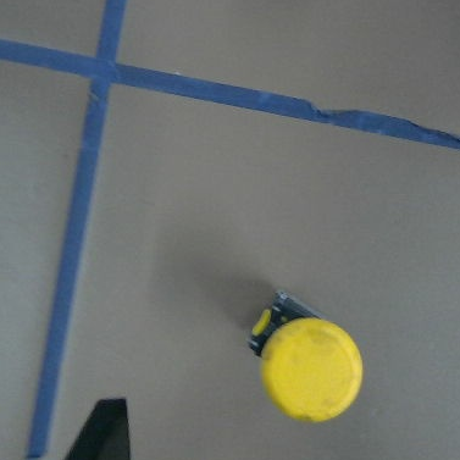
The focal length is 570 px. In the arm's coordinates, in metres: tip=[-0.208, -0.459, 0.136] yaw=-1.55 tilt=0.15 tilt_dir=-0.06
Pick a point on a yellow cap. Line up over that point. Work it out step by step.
Yellow cap: pixel (310, 367)
Where the gripper would land: (285, 361)
Offset right in the image ≈ 0.010 m
Offset up in the image ≈ -0.002 m
Image right, in the arm's axes = (cos(yaw), sin(yaw)) = (cos(-1.55), sin(-1.55)) = (0.021, -1.000)
Image up, in the arm's axes = (-sin(yaw), cos(yaw)) = (1.000, 0.021)
Move = offset right * image right + offset up * image up = 0.010 * (0.021, -1.000) + (-0.002) * (1.000, 0.021) = (-0.002, -0.010) m
Goal = tip + move = (-0.208, -0.459) + (-0.002, -0.010) = (-0.210, -0.469) m
Distance to move = sqrt((-0.002)^2 + (-0.010)^2) = 0.010 m
Lined up to begin with (within 0.02 m)? 0.010 < 0.02, so yes
